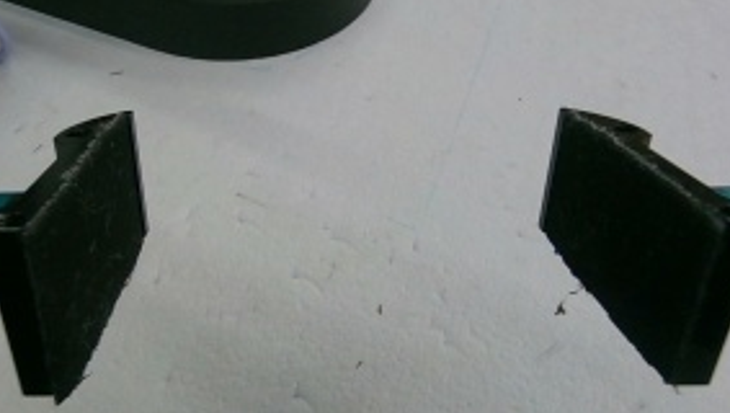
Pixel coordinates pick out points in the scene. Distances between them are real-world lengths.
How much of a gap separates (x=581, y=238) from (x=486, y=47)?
0.181 metres

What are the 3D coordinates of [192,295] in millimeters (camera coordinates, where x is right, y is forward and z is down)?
(-56, 177, 29)

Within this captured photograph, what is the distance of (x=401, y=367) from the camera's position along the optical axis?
0.562ft

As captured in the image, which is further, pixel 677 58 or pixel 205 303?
pixel 677 58

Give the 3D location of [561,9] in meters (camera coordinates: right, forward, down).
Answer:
(0.099, 0.292, -0.101)

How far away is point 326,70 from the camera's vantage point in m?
0.248

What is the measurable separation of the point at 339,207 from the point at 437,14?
13.1cm

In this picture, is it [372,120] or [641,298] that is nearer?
[641,298]

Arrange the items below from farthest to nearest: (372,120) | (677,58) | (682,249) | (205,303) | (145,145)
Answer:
(677,58)
(372,120)
(145,145)
(205,303)
(682,249)

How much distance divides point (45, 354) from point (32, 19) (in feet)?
0.802

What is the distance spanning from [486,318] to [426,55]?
130 millimetres

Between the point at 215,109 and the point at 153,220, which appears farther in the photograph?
the point at 215,109

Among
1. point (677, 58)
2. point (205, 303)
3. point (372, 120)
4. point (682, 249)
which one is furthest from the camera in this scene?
point (677, 58)

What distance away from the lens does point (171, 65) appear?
24.1 cm

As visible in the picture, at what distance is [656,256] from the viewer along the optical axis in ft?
0.290

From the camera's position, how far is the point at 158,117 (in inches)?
8.73

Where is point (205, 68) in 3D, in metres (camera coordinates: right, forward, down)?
(-0.072, 0.242, -0.062)

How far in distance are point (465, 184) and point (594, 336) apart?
67 mm

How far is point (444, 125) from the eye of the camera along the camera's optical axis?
0.769ft

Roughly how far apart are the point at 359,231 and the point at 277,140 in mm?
52

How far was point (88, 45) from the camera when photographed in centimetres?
24.5

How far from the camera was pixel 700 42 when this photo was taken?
28.4 centimetres

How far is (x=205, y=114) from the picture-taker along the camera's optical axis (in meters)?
0.225
